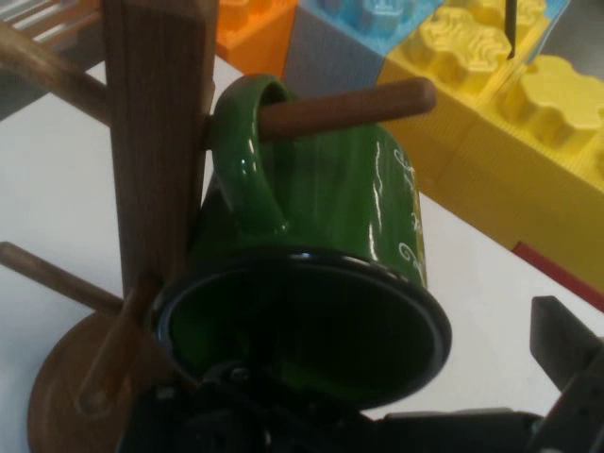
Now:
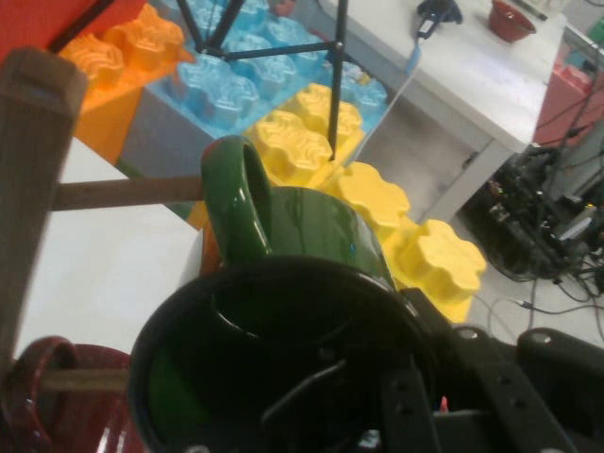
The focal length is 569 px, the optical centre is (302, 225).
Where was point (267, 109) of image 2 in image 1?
[431, 7]
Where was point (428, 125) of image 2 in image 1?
out of view
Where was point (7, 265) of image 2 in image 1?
[155, 218]
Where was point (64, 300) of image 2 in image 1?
hidden
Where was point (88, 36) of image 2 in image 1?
out of view
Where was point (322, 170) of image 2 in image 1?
[500, 70]
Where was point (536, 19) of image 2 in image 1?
out of view
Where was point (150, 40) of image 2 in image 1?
out of view
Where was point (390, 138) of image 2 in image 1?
[577, 24]
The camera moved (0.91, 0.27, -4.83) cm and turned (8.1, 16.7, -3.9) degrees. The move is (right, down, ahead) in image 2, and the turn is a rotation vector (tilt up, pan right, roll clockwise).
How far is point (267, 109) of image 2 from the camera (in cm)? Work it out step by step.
Match in image 1: (431, 7)
Lens distortion: small
With the camera's turn undone = (431, 7) rotated by (-8.1, -16.7, 3.9) degrees = (272, 103)
Shift in y = 103 − 109 = -6 px, too small to triangulate
Depth by eye ≈ 106.3 cm
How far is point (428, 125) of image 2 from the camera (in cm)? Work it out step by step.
Match in image 1: out of view, so can't triangulate
Depth by eye ≈ 284.5 cm
